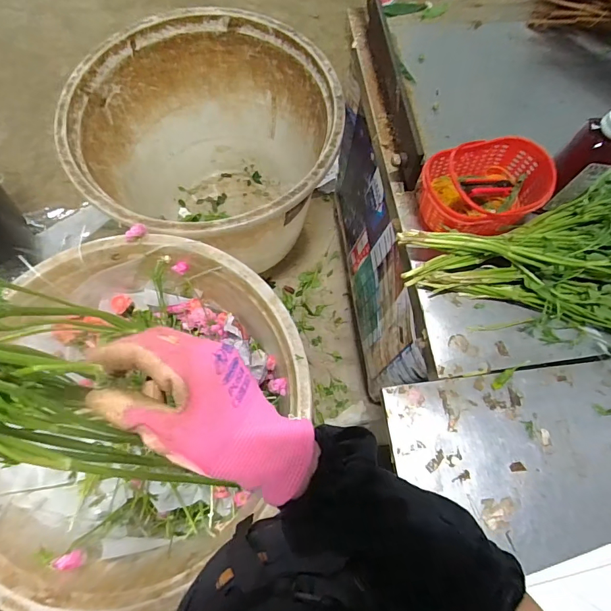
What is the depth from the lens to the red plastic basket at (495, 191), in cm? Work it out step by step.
Opposite edges: (418, 185), (556, 185)
True size parallel to the image plane ~ 23.1 cm
Size in pixels = 556 - 418 = 138 px
Focal length ~ 420 px
Depth = focal length * true size / size in pixels = 420 * 23.1 / 138 = 70.3 cm
